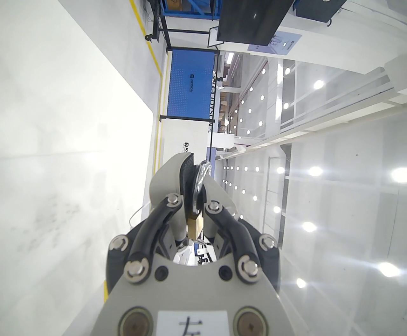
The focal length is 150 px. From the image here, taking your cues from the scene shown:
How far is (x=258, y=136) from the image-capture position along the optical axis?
681.4 centimetres

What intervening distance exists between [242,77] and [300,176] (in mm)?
5174

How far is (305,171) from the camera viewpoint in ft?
16.56

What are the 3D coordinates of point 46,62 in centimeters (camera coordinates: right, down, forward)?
(-21.5, -15.0, 19.3)

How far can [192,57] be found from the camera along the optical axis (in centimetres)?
337.7

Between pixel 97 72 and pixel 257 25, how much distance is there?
8.828 feet

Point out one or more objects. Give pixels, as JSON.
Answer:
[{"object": "silver shackle", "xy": [202, 173]}]

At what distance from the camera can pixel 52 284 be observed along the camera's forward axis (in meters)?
0.24

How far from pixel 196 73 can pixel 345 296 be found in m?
7.10

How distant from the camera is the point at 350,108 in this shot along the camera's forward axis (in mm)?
3604

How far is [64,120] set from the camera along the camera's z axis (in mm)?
242

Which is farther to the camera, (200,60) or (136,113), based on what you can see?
(200,60)

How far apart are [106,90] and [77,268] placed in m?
0.40

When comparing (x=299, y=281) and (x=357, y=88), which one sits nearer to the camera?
(x=357, y=88)

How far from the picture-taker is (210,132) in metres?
3.60

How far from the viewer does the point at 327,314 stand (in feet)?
13.23

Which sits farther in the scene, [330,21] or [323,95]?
[323,95]

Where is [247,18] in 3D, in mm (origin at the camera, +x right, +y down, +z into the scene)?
(666, -2025, 1928)
